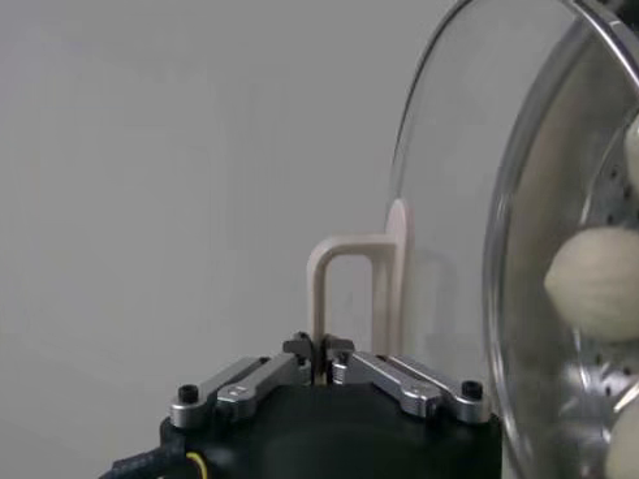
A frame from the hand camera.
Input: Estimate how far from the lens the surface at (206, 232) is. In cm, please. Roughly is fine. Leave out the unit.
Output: 51
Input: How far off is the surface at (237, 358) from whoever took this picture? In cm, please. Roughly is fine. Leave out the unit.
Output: 52
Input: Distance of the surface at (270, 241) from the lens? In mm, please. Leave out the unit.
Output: 512
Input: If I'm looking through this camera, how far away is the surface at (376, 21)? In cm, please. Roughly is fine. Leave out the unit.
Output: 50
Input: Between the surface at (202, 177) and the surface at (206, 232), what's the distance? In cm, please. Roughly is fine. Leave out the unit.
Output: 7
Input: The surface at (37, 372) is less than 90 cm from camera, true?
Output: yep
